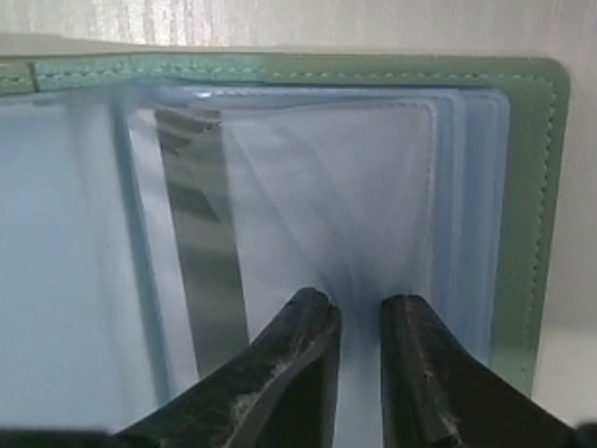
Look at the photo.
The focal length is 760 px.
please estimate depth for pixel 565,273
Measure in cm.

about 16.1 cm

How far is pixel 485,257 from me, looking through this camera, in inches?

about 6.1 in

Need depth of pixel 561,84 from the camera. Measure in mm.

about 141 mm

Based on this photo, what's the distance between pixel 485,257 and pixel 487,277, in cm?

about 0.5 cm

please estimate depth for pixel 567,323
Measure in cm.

about 16.6 cm

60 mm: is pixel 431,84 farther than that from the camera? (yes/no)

yes

